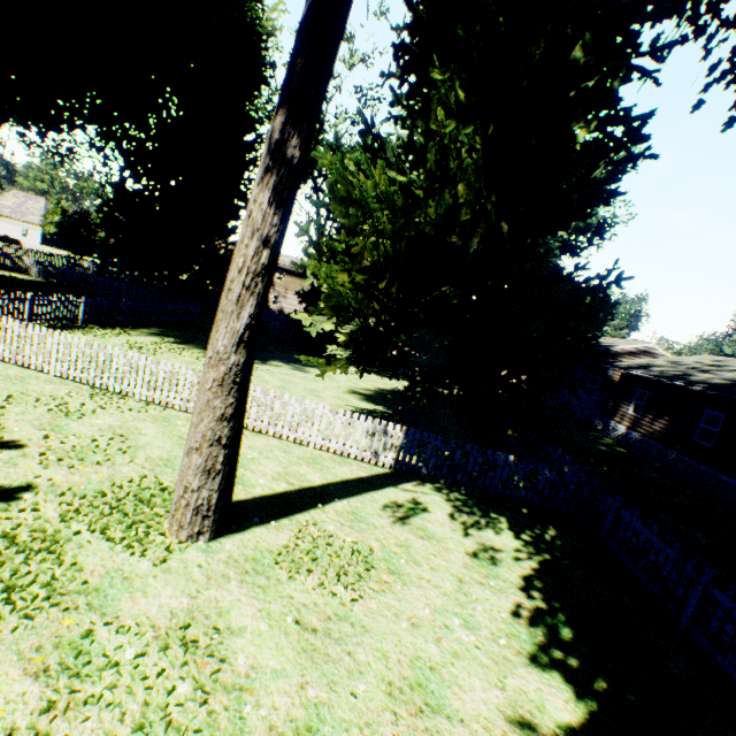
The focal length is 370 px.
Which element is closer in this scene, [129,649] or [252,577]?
[129,649]

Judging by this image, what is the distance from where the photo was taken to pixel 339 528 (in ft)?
22.6

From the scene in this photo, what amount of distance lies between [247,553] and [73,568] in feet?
7.05

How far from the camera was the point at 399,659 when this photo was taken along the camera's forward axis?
455cm

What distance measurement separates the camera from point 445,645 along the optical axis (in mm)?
4938

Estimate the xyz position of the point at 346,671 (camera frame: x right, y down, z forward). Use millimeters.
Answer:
(-245, 3487, 4234)

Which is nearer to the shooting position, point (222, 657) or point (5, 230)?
point (222, 657)

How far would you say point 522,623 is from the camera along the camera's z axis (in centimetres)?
570

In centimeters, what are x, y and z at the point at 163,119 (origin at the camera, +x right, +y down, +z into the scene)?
(-1502, -1832, 2708)

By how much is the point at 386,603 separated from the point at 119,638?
3.33m

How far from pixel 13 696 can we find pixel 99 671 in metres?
0.62

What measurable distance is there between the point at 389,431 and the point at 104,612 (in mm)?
6752

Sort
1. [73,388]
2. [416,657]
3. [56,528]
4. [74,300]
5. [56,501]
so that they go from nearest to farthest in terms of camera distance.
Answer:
[416,657] → [56,528] → [56,501] → [73,388] → [74,300]

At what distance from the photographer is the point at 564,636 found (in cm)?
567

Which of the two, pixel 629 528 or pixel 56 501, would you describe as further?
pixel 629 528

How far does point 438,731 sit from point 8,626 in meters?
4.58

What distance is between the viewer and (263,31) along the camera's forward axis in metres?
28.3

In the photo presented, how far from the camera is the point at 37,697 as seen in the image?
3.27 m

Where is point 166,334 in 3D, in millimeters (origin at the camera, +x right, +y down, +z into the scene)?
(-10840, -1822, 19766)

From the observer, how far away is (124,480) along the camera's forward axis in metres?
6.60

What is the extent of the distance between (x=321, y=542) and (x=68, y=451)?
16.7 feet

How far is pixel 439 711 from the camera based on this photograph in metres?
4.07

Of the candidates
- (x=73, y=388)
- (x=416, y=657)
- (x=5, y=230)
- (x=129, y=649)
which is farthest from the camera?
(x=5, y=230)
